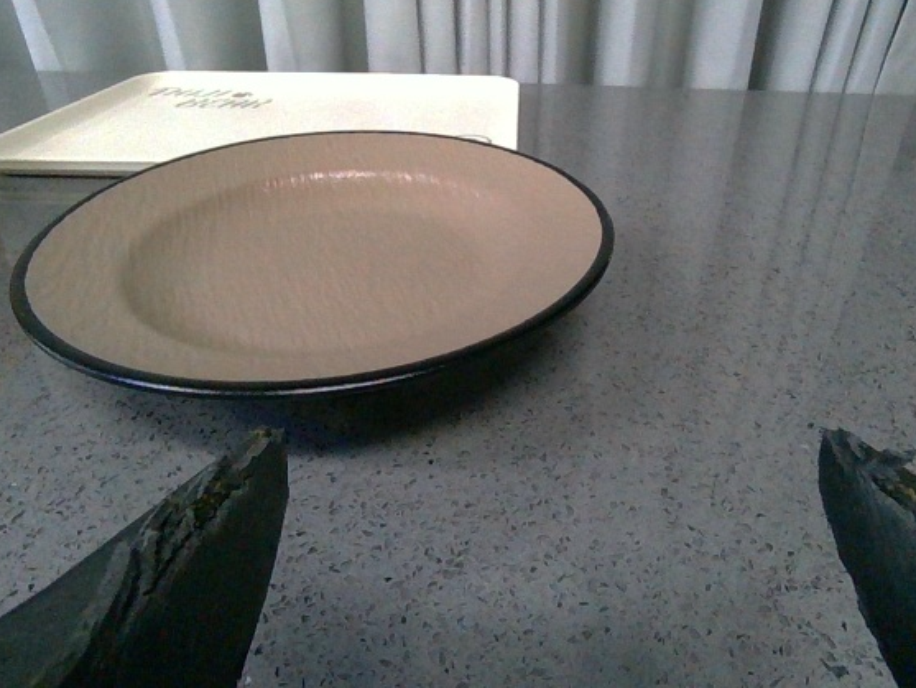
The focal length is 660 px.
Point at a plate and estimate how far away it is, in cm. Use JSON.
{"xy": [314, 252], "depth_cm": 30.6}
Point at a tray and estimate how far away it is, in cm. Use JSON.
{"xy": [255, 112], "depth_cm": 57.7}
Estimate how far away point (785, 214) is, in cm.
40.1
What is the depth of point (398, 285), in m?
0.282
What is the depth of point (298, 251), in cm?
30.6
